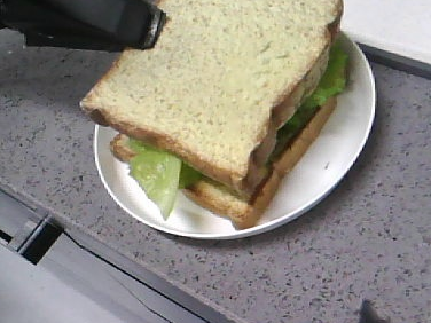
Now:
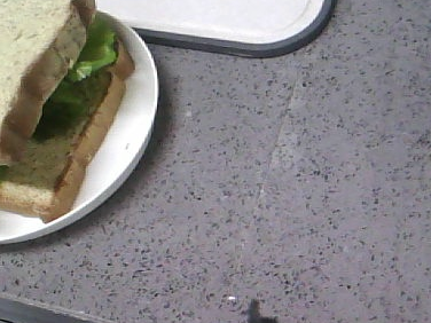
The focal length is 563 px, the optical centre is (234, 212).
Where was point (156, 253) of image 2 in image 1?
[338, 286]
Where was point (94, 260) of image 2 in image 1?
[274, 276]
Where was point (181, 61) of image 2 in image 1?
[400, 85]
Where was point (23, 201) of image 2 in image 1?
[220, 202]
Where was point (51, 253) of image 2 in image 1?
[233, 257]
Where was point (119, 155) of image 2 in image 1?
[318, 173]
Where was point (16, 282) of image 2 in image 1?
[197, 278]
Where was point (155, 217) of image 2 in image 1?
[343, 246]
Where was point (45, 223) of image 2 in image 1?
[236, 230]
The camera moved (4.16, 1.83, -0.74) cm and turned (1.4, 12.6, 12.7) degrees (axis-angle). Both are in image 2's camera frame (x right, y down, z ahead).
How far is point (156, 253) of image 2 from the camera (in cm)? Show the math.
Match in image 1: (338, 286)
Lens distortion: small
Without the rotation = (338, 286) rotated by (-1.4, -12.6, -12.7) degrees = (229, 288)
Parallax in x = 229 - 156 = 73 px
Pixels from centre = 229 - 234 = -5 px
Depth = (focal length * move right - pixels from centre * move ahead) / parallax = (563 * 4.16 - (-5) * (-0.74)) / 73 = (2342.08 - 3.7) / 73 = 2338.38 / 73 = 32.0 cm
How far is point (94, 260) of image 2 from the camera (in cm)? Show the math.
Match in image 1: (274, 276)
Lens distortion: small
Without the rotation = (274, 276) rotated by (-1.4, -12.6, -12.7) degrees = (165, 294)
Parallax in x = 165 - 94 = 71 px
Pixels from centre = 165 - 234 = -69 px
Depth = (focal length * move right - pixels from centre * move ahead) / parallax = (563 * 4.16 - (-69) * (-0.74)) / 71 = (2342.08 - 51.06) / 71 = 2291.02 / 71 = 32.3 cm
